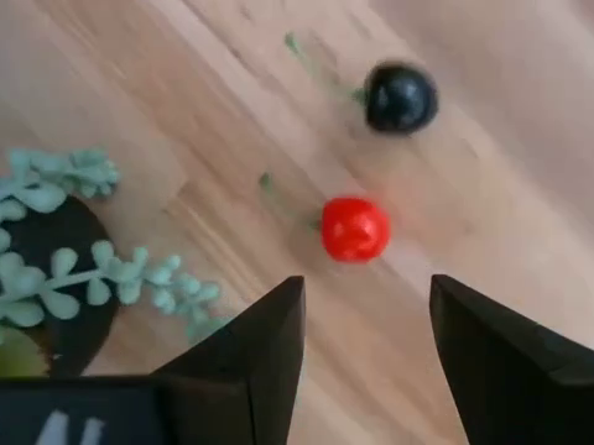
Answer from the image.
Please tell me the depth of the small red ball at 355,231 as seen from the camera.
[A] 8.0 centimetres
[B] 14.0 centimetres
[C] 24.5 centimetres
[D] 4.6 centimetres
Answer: B
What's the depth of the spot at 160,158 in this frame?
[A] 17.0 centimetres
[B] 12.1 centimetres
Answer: A
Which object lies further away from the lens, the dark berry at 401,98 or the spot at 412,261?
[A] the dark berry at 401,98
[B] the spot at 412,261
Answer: B
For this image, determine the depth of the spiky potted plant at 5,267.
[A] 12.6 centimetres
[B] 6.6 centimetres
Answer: A
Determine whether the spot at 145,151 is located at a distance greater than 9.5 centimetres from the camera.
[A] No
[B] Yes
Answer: B
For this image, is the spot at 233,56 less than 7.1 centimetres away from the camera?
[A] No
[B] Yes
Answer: A
